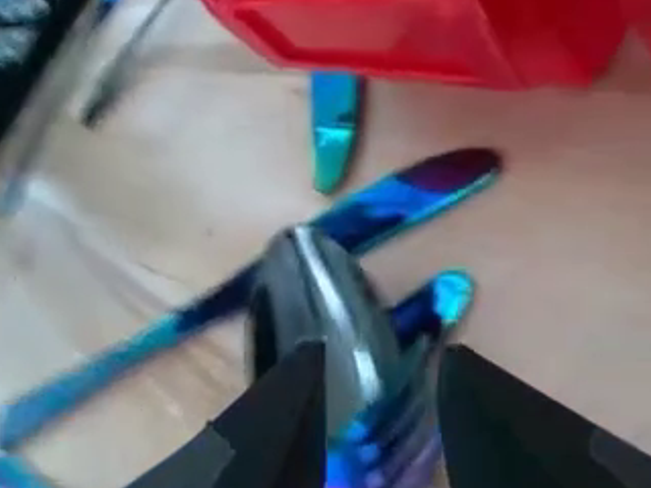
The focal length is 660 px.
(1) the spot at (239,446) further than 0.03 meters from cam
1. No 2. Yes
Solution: 2
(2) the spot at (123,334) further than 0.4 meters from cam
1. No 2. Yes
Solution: 1
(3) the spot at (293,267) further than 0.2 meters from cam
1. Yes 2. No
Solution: 2
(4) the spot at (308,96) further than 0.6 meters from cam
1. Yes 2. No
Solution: 2
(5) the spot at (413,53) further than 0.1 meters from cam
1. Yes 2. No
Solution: 1
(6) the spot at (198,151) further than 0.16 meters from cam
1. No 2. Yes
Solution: 2
